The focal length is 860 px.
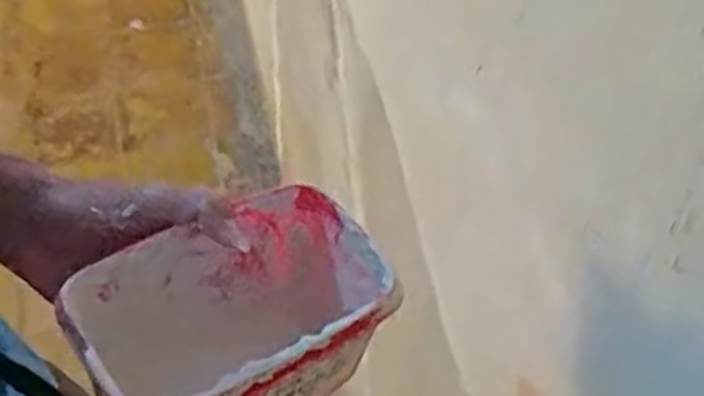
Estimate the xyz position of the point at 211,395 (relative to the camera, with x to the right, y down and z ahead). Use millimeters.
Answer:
(-63, 88, 378)

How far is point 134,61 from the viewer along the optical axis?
2128mm

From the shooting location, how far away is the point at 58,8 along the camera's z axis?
222.9 cm

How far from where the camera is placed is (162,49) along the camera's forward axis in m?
2.154

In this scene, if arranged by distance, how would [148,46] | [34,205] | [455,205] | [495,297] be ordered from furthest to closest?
[148,46] → [455,205] → [495,297] → [34,205]

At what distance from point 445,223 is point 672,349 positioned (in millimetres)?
327

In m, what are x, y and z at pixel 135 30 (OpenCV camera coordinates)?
(-0.548, -0.424, 2.181)

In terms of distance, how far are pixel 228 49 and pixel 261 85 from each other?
0.169 meters

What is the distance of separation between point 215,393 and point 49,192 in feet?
0.487

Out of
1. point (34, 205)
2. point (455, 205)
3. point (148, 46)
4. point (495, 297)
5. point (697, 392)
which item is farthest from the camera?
point (148, 46)

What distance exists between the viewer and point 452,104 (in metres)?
0.622

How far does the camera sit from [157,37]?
2171 mm

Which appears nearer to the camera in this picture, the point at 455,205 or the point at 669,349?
the point at 669,349

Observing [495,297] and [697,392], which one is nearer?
[697,392]

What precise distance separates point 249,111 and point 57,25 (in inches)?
23.26

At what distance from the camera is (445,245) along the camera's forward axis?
685 millimetres

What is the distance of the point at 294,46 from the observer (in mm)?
1768

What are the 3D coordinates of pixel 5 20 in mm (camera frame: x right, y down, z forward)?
(-886, -454, 2195)

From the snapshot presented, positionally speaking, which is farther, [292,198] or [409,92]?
[409,92]

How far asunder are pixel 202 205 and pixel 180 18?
1.855m

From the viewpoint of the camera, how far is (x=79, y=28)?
7.184 ft

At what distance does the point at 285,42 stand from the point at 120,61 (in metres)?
0.547

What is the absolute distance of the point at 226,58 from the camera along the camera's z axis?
2.108 meters
